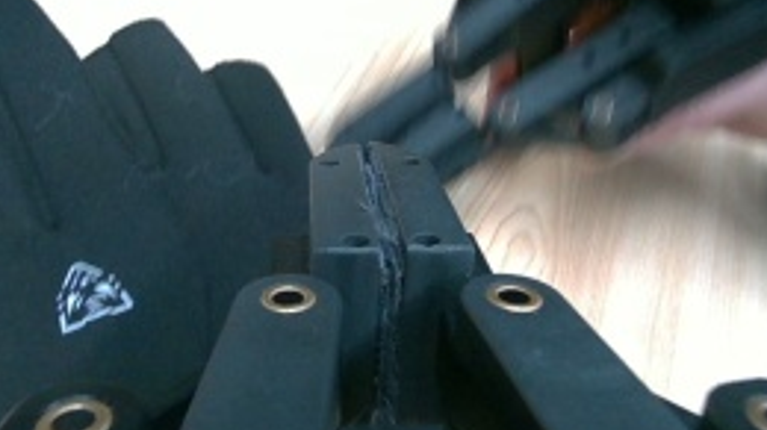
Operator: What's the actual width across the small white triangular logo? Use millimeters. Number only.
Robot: 16
